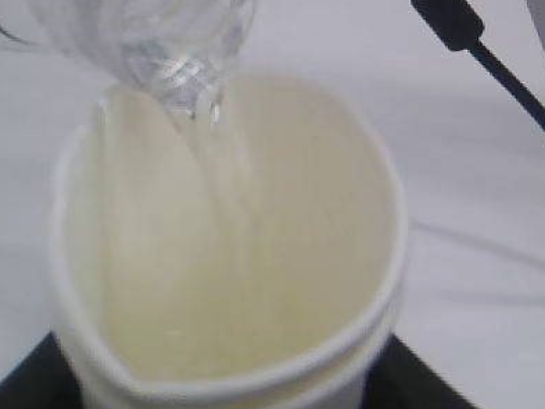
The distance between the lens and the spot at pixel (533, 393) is 243 mm.
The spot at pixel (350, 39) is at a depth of 437 mm.
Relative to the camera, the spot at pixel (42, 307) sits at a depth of 239 mm.
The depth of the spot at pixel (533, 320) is 269 mm.
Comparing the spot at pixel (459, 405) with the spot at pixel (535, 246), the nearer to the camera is the spot at pixel (459, 405).
